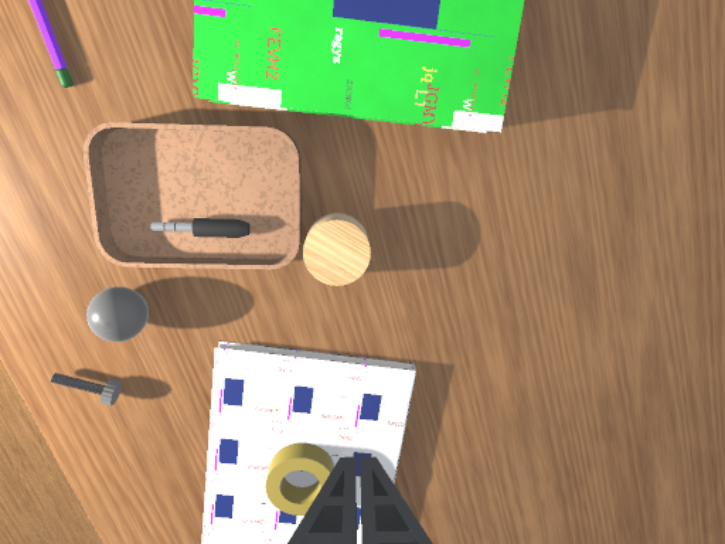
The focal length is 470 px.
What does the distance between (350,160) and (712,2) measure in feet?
0.87

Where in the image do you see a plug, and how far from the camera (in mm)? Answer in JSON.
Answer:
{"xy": [207, 227], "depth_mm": 326}

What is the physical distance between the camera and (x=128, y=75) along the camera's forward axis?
0.31 metres

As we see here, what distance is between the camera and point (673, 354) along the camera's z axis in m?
0.39

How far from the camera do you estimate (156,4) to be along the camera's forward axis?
302 millimetres

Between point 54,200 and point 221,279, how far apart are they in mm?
128

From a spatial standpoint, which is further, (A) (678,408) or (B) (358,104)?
(A) (678,408)

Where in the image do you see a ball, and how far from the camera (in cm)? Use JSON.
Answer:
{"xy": [118, 313], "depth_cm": 31.9}

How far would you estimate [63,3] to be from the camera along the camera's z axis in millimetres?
300

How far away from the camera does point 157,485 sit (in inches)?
15.75

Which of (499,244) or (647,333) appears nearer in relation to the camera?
(499,244)

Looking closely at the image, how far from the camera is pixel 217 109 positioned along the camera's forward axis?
321 mm

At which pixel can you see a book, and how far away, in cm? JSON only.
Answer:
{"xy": [361, 58], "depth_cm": 28.4}

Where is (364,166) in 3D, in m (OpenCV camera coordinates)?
(0.002, -0.075, 0.334)

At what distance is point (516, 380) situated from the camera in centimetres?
38.6

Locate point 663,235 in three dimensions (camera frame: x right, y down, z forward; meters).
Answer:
(0.229, -0.028, 0.357)

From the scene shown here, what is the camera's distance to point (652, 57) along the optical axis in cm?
32.2

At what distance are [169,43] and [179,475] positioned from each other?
1.106ft

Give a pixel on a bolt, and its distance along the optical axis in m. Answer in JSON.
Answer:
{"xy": [106, 390], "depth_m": 0.356}

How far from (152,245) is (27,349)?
13.4 centimetres

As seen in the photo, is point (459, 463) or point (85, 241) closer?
point (85, 241)

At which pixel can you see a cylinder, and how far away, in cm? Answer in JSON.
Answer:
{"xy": [336, 250], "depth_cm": 31.9}

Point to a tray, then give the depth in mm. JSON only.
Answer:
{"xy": [190, 190], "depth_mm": 332}
